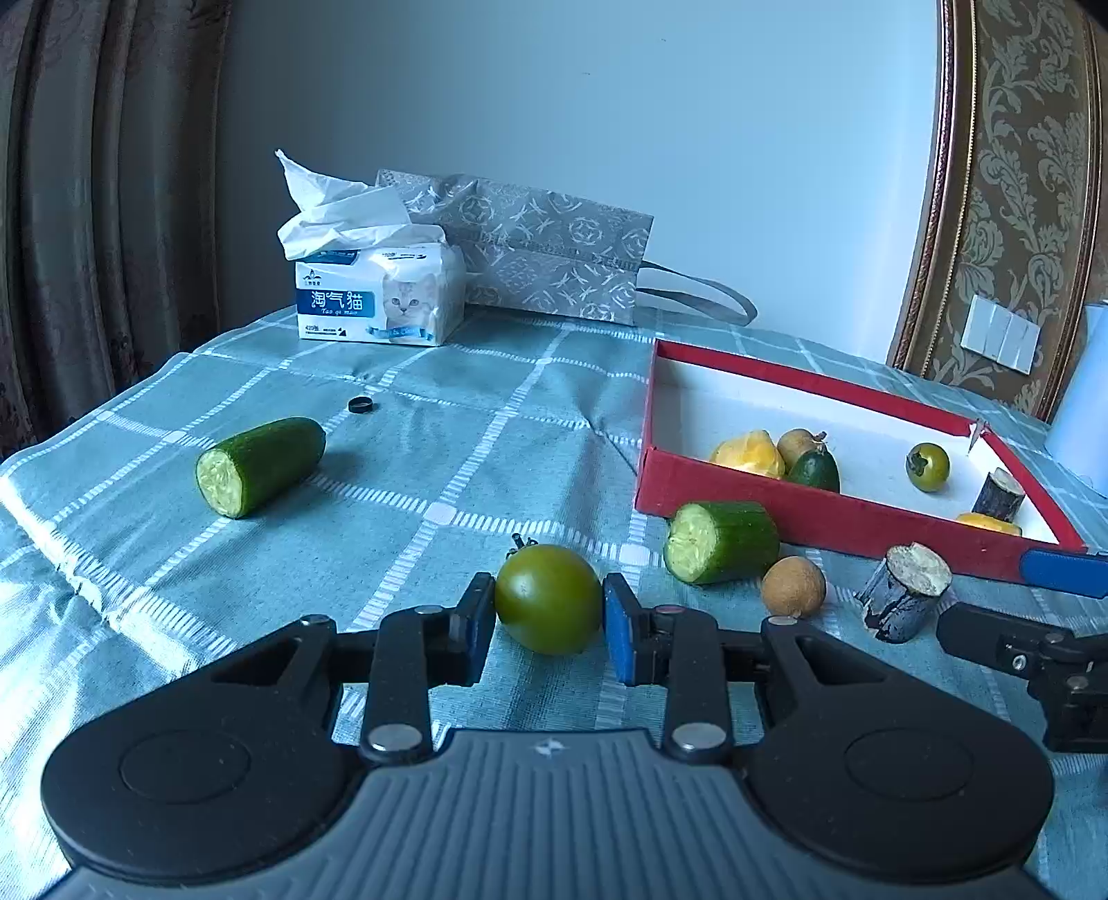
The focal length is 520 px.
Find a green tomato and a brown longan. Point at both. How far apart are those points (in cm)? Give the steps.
Green tomato: at (548, 599), depth ≈ 14.2 cm
Brown longan: at (793, 587), depth ≈ 18.1 cm
Offset across the image ≈ 9.6 cm
Depth offset = 18.1 − 14.2 = 3.9 cm
Total distance = √(offset across the image² + depth offset²) = √(9.6² + 3.9²) = 10.4 cm
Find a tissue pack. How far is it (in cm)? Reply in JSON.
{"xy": [378, 295], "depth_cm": 38.2}
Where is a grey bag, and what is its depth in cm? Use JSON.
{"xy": [548, 257], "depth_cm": 49.6}
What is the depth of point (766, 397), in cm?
38.3
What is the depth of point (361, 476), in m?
0.248
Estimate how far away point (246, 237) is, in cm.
83.2
